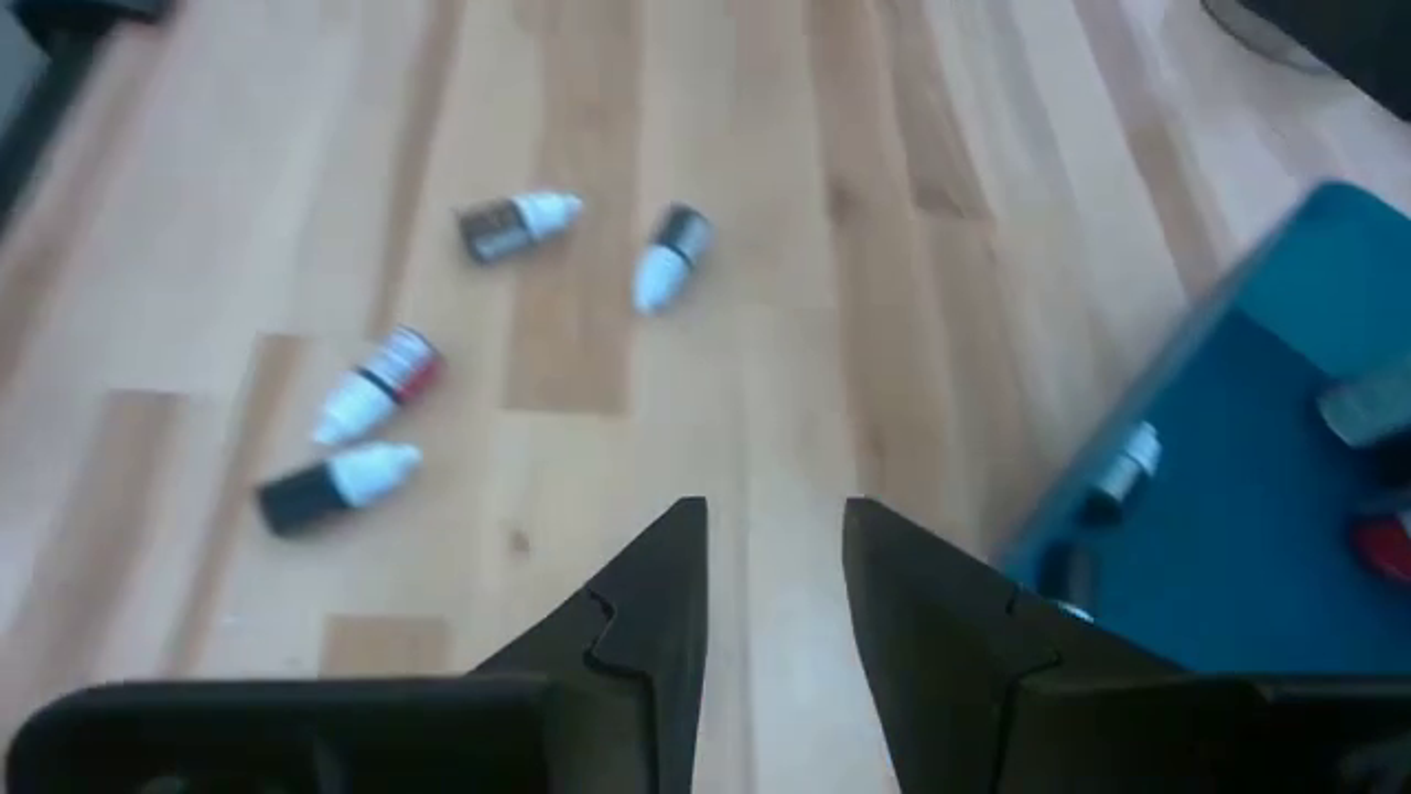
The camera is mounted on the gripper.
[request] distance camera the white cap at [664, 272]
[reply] 0.28 meters
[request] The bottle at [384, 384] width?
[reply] 0.02 meters
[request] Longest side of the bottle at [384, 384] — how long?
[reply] 0.05 meters
